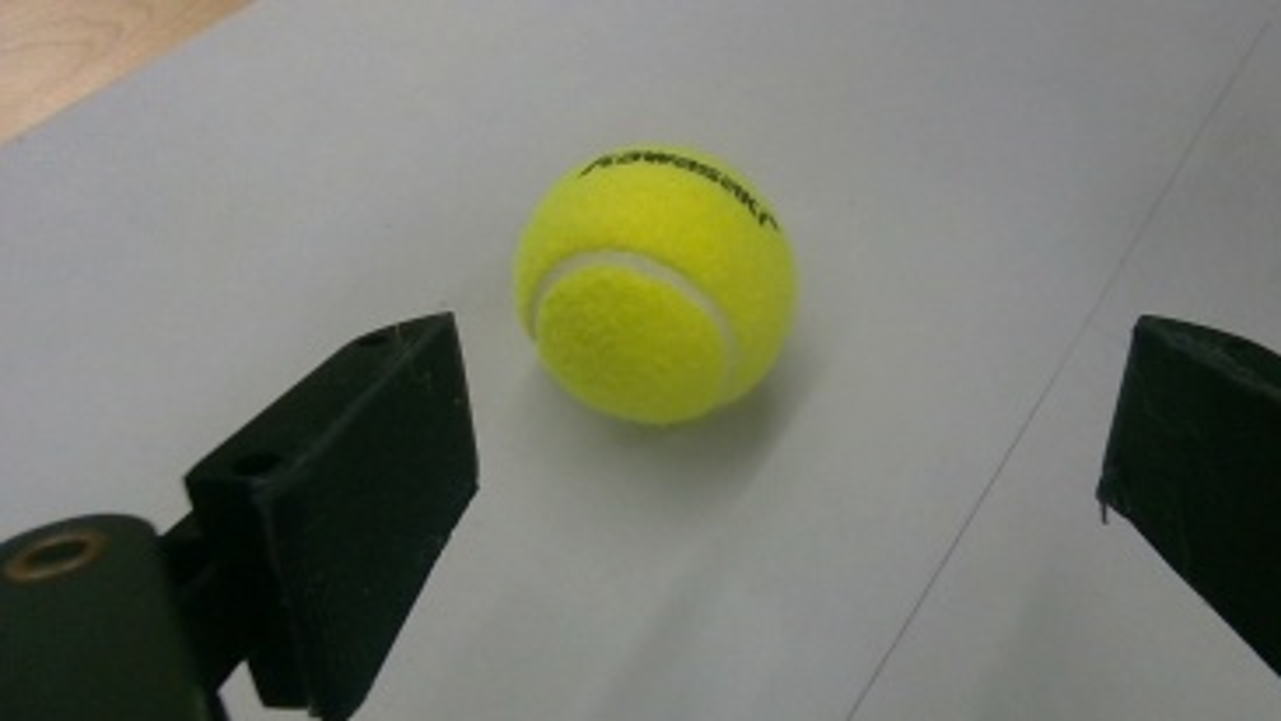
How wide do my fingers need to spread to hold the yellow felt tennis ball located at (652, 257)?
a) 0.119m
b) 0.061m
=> b
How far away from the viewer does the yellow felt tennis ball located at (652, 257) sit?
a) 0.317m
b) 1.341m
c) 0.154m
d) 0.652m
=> c
